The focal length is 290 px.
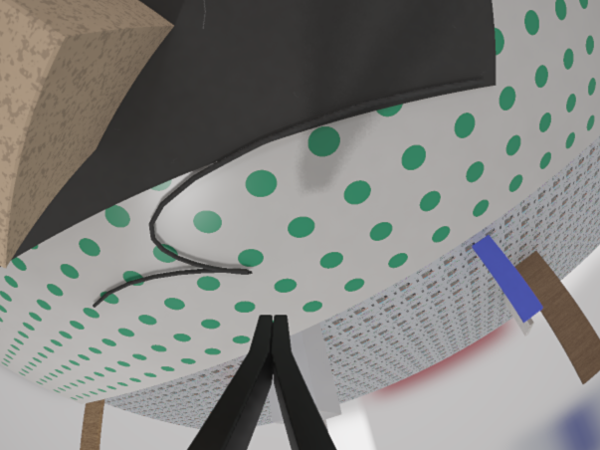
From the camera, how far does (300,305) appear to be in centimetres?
26.2

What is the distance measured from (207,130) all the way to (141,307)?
0.18 metres

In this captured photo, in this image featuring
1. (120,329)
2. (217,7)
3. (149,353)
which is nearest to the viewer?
(217,7)

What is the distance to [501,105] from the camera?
0.521 feet

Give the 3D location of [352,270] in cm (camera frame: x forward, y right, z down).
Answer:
(24.1, 4.6, 3.9)

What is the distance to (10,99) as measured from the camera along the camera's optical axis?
0.03 metres

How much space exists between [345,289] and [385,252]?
0.05 metres

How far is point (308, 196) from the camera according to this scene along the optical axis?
0.18 m

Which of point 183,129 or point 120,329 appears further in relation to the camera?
point 120,329

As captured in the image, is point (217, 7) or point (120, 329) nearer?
point (217, 7)

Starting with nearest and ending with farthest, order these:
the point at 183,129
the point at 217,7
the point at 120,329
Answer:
the point at 217,7, the point at 183,129, the point at 120,329

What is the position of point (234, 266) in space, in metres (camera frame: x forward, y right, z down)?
(0.214, -0.050, 0.032)

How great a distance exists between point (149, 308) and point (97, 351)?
0.16m

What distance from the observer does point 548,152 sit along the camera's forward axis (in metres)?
0.20

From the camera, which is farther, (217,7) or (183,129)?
(183,129)

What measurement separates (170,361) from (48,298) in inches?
6.74

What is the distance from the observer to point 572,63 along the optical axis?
13.6cm

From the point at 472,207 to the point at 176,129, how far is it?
0.24m

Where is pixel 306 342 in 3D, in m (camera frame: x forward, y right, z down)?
(1.531, 0.042, 0.672)

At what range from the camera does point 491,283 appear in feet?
7.37

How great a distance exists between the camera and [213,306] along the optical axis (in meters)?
0.24

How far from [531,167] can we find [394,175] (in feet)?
0.51

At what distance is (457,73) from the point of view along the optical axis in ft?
0.46
